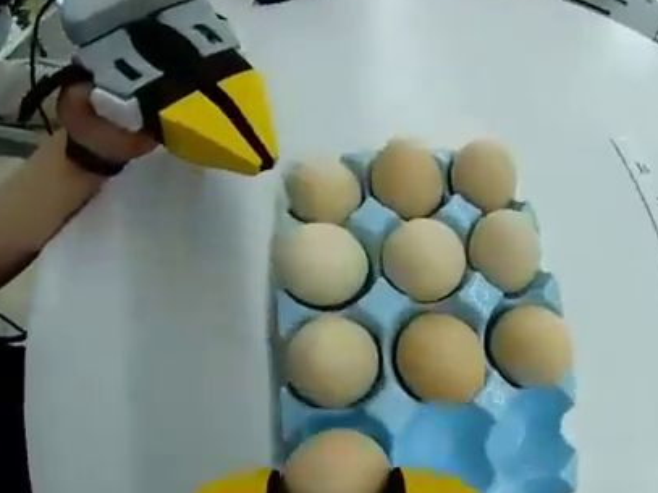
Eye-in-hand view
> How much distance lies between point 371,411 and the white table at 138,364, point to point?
Approximately 154 mm.
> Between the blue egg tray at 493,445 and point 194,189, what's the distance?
Approximately 256 mm.
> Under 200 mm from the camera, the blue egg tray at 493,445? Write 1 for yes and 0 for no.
1
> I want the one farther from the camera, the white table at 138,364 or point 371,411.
The white table at 138,364.
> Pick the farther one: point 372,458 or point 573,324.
Point 573,324.
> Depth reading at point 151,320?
Approximately 201 mm.
